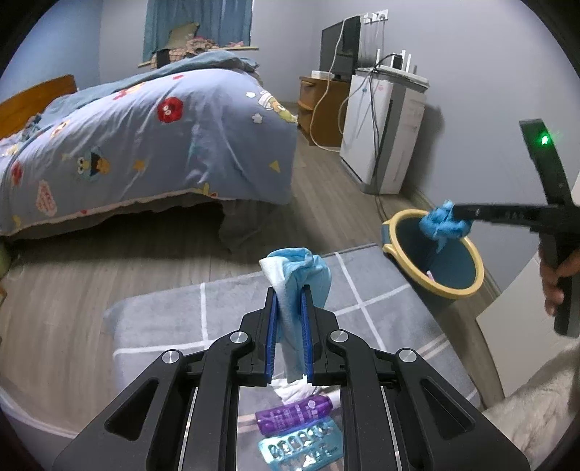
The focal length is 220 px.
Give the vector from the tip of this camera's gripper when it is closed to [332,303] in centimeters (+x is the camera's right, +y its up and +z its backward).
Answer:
(6.7, -6.8, -21.0)

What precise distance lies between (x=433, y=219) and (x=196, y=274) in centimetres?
62.6

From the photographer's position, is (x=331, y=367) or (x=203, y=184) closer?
(x=331, y=367)

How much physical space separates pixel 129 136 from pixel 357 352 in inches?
27.30

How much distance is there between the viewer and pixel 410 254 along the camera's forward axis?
57.0 centimetres

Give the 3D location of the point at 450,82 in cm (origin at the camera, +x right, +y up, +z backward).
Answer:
(70.3, 69.2, -60.0)

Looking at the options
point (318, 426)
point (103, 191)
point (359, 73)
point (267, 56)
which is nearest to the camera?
point (318, 426)

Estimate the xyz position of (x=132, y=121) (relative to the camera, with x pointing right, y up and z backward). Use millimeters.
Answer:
(-438, 327, -440)

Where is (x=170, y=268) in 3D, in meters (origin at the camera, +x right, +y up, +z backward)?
(-0.384, -0.094, -0.636)

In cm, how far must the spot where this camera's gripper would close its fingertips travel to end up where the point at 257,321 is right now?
4.5

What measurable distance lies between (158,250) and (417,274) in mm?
764

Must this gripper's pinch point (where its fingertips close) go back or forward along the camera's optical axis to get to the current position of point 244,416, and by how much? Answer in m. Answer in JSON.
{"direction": "forward", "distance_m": 0.075}

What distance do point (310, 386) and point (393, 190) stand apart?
1.070 meters

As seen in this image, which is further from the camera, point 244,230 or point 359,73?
point 359,73

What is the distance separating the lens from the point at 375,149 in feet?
2.946

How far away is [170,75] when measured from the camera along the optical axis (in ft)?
1.637

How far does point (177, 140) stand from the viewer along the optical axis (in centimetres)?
49.5

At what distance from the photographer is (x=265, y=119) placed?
20.18 inches

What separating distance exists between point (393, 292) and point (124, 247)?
0.869 m

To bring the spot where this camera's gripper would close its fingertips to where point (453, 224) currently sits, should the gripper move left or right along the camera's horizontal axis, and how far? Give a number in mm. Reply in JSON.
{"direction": "right", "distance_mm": 192}

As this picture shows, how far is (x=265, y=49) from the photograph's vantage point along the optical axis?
2100mm

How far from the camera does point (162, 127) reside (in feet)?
1.536

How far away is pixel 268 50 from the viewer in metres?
2.116

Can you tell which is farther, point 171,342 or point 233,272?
point 233,272

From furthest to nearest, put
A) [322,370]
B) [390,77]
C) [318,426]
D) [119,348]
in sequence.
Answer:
[390,77], [119,348], [318,426], [322,370]

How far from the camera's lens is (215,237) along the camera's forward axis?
753 mm

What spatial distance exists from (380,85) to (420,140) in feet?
1.192
